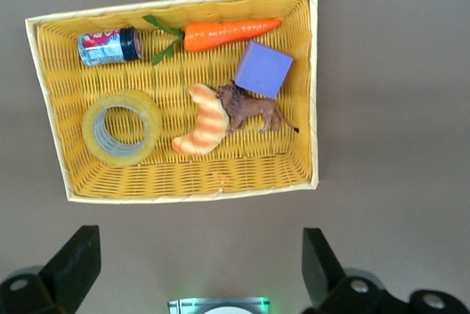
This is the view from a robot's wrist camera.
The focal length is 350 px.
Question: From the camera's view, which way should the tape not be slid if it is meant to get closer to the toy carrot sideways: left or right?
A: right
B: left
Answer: B

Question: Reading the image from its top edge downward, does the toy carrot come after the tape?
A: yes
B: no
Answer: B

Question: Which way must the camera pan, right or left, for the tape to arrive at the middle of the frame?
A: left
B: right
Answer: A

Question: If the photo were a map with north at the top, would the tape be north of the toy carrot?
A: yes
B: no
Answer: B

